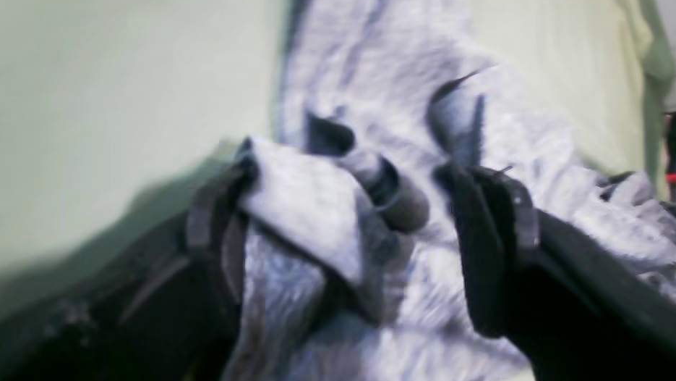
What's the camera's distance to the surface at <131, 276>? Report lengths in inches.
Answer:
Approx. 2.7in
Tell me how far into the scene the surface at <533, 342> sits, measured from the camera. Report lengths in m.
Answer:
Approx. 0.073m
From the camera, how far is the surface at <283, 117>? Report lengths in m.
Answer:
Approx. 0.129m
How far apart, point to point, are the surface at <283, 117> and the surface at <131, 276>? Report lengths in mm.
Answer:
Approx. 73mm
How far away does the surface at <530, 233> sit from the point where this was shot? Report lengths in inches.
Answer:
Approx. 2.8in
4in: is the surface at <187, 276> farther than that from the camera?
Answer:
Nope
